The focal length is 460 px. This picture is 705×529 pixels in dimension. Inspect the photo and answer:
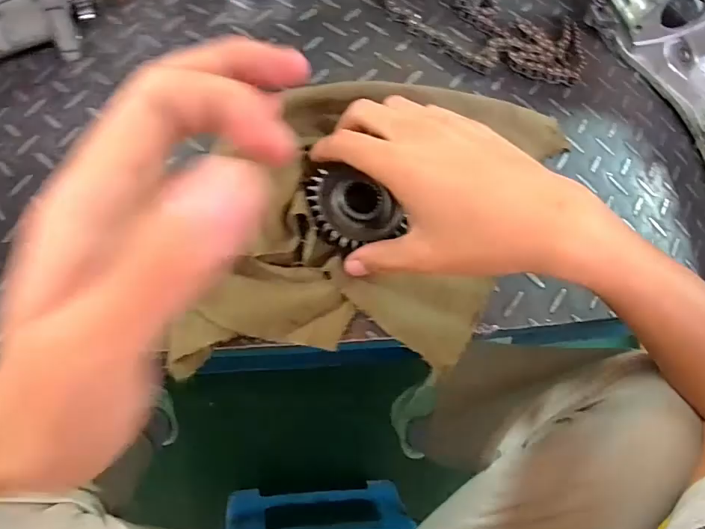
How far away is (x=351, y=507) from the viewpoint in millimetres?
737

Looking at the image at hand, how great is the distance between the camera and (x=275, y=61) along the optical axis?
137mm

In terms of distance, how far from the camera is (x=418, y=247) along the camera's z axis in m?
0.251

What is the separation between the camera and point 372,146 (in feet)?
0.841

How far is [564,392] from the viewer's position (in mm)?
360

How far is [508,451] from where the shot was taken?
14.87 inches

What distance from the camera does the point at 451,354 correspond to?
290 millimetres

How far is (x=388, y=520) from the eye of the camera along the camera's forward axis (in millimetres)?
690
